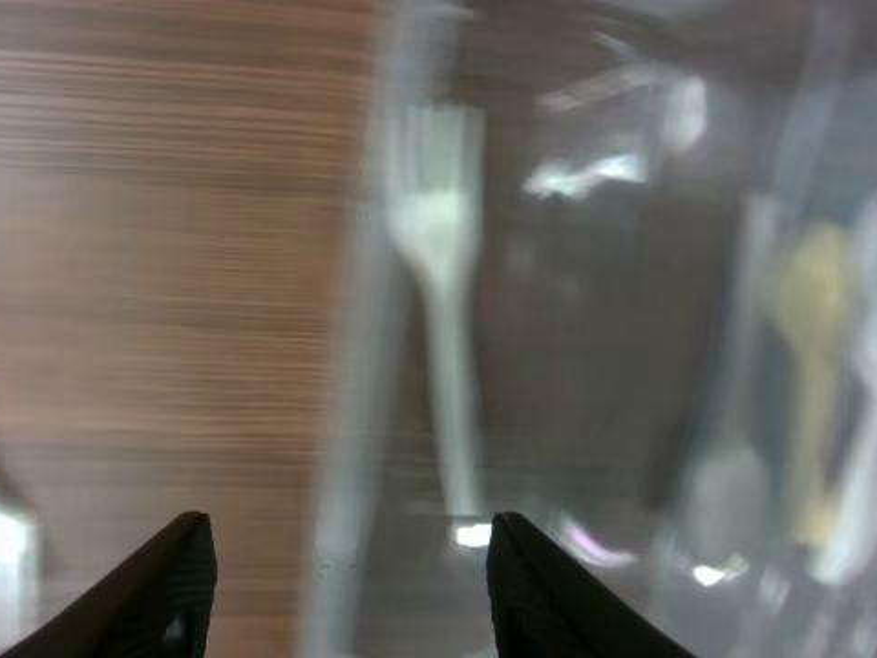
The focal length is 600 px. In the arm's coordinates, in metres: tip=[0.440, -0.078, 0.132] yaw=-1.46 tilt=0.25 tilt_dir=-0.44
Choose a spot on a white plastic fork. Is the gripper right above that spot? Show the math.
White plastic fork: pixel (435, 148)
Where the gripper would land: (307, 330)
Offset right in the picture ~ 0.049 m
Offset up in the picture ~ 0.068 m
Picture right, in the arm's axes = (cos(yaw), sin(yaw)) = (cos(-1.46), sin(-1.46)) = (0.111, -0.994)
Picture up, in the arm's axes = (-sin(yaw), cos(yaw)) = (0.994, 0.111)
Move = offset right * picture right + offset up * picture up = 0.049 * (0.111, -0.994) + 0.068 * (0.994, 0.111) = (0.073, -0.041) m
New position = tip + move = (0.440, -0.078) + (0.073, -0.041) = (0.513, -0.119) m
Length of the move = sqrt(0.073**2 + (-0.041)**2) = 0.084 m
Lined up (within 0.02 m)? 0.084 >= 0.02, so no
